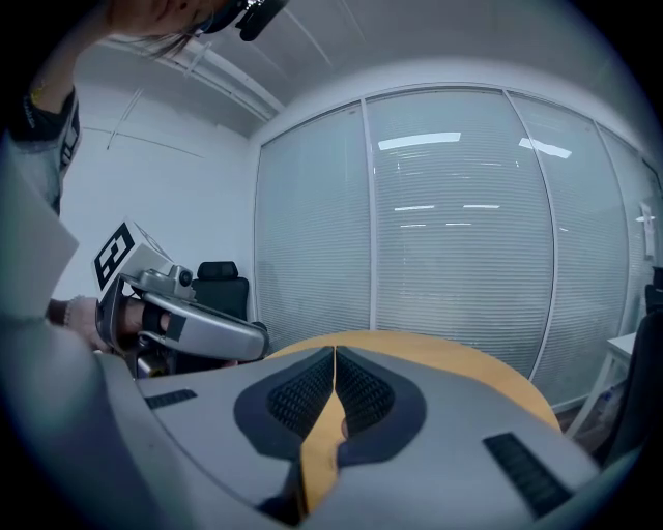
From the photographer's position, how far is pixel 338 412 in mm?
326

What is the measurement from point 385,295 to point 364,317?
0.194 meters

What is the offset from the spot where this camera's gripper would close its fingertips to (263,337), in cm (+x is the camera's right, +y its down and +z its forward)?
(-4.8, 0.1, 0.3)

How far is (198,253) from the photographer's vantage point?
109.7 cm

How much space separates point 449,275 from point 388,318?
0.407 meters

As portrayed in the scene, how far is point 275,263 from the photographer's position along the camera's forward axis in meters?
1.227

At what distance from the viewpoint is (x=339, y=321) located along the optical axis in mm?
1005

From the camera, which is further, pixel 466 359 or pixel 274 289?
pixel 274 289

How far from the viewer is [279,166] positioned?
1166 mm

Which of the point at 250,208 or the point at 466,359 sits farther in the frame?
the point at 250,208

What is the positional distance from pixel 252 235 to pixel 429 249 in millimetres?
1388

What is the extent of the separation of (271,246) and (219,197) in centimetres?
76.6

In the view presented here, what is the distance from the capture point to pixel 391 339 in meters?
0.742

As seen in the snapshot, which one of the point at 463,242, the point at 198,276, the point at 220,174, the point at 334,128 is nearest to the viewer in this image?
the point at 463,242

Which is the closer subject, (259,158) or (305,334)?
(305,334)

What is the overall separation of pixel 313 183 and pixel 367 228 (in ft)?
1.721

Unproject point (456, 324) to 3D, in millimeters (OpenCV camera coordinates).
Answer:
(659, 300, 693)

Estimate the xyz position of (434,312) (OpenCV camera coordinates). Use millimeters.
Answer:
(544, 234, 749)

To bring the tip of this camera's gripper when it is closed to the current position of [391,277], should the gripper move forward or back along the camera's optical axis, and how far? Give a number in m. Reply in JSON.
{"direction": "forward", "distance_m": 0.744}

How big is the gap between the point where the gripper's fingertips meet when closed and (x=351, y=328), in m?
0.928

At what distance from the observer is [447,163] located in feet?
2.140

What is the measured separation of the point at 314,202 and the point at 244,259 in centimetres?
87.3

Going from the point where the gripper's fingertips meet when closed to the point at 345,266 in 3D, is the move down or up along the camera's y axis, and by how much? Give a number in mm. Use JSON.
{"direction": "up", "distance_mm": 68}

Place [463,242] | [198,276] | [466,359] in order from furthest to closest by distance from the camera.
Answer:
1. [198,276]
2. [463,242]
3. [466,359]

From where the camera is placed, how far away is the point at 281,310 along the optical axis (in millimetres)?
1231

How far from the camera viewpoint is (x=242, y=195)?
1371mm

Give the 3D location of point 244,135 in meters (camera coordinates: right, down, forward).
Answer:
(-1.024, -1.541, 1.322)
